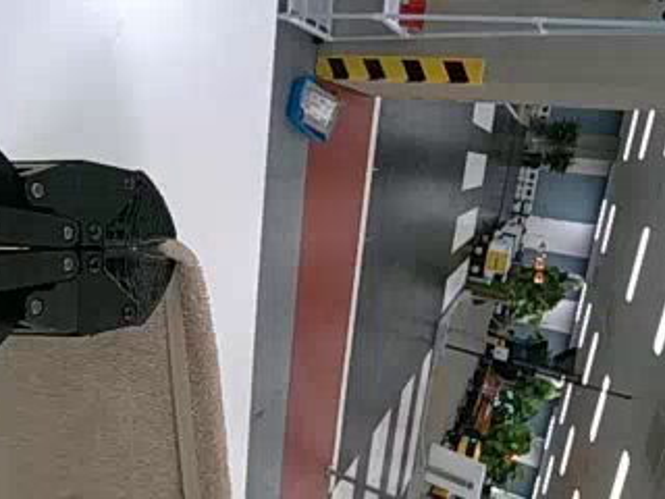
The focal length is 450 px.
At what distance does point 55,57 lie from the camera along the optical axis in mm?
344

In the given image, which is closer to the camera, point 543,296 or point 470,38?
point 470,38

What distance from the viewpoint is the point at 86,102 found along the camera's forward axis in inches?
14.66

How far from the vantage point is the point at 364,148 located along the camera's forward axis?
3020 millimetres

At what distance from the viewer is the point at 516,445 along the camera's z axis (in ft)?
32.214

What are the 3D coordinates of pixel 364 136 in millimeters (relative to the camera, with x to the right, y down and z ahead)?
(212, -749, 2979)

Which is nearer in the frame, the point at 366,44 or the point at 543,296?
the point at 366,44

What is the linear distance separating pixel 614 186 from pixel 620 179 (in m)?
0.796

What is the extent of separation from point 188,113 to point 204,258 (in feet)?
0.552

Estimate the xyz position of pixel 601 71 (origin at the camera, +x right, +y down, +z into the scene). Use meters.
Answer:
(1.012, -0.669, 1.694)

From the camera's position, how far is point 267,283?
86.52 inches

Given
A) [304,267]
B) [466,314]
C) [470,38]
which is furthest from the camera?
[466,314]

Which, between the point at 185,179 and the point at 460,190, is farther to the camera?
the point at 460,190

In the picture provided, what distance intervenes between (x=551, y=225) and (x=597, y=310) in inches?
162.31

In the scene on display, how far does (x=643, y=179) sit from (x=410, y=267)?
636.9cm

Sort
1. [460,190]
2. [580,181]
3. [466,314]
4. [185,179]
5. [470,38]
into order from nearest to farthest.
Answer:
[185,179] → [470,38] → [460,190] → [466,314] → [580,181]

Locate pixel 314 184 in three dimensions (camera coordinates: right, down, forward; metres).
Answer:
(-0.098, -0.358, 2.463)

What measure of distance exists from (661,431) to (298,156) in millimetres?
5119

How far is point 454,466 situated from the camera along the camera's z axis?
7080mm

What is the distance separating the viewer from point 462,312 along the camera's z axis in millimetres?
8149

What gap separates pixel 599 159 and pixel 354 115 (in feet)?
41.166

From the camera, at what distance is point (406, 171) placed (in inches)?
156.24

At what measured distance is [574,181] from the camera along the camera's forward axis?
13209mm
